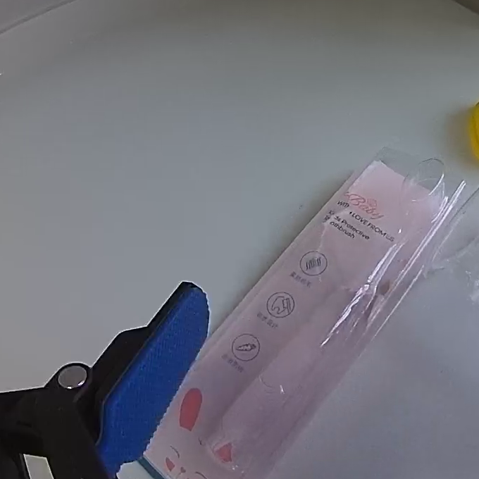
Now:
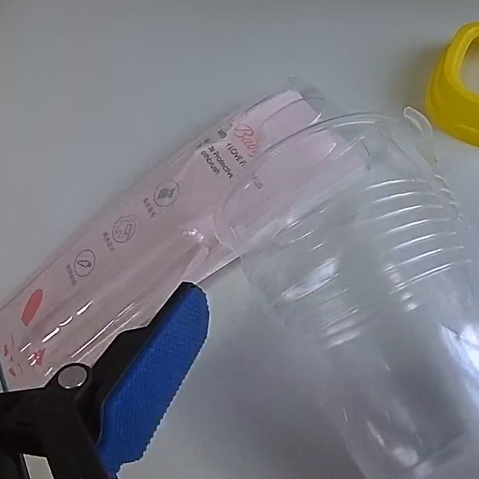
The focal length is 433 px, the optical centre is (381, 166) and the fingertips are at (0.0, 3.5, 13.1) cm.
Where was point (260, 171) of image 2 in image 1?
[389, 231]
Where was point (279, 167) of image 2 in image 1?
[408, 220]
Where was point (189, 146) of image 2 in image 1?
[316, 219]
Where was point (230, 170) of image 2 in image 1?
[364, 233]
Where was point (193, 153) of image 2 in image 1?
[323, 224]
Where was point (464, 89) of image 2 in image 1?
out of view
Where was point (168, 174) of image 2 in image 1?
[307, 246]
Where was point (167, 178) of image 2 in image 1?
[308, 250]
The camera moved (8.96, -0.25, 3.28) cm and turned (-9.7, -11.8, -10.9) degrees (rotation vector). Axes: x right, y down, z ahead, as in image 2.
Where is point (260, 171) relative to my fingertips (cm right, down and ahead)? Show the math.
Same point in image 1: (389, 231)
Lens distortion: small
With the camera's turn undone = (389, 231) rotated by (9.7, 11.8, 10.9) degrees = (473, 167)
Parallax in x = 473 - 260 = 213 px
Pixels from centre = 473 - 381 = 92 px
Depth = (focal length * move right - pixels from centre * move ahead) / parallax = (433 * 8.96 - 92 * 3.28) / 213 = (3879.68 - 301.76) / 213 = 3577.92 / 213 = 16.8 cm
Right of the camera = (x - centre x) * depth / focal length = (260 - 381) * 16.8 / 433 = -4.7 cm
Down from the camera = (y - centre y) * depth / focal length = (171 - 166) * 16.8 / 433 = 0.2 cm
Offset = (right, down, depth) - fingertips = (-4.7, 0.2, 16.8) - (0.0, 3.5, 13.1) = (-4.7, -3.3, 3.7) cm
Would the fingertips close on that exact spot? no
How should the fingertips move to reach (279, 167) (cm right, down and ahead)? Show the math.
Same point in image 1: (408, 220)
Lens distortion: small
With the camera's turn undone = (408, 220) rotated by (9.7, 11.8, 10.9) degrees = (495, 160)
Parallax in x = 495 - 279 = 216 px
Pixels from centre = 495 - 381 = 114 px
Depth = (focal length * move right - pixels from centre * move ahead) / parallax = (433 * 8.96 - 114 * 3.28) / 216 = (3879.68 - 373.92) / 216 = 3505.76 / 216 = 16.2 cm
Right of the camera = (x - centre x) * depth / focal length = (279 - 381) * 16.2 / 433 = -3.8 cm
Down from the camera = (y - centre y) * depth / focal length = (167 - 166) * 16.2 / 433 = 0.0 cm
Offset = (right, down, depth) - fingertips = (-3.8, 0.0, 16.2) - (0.0, 3.5, 13.1) = (-3.8, -3.5, 3.1) cm
Would the fingertips close on that exact spot? no
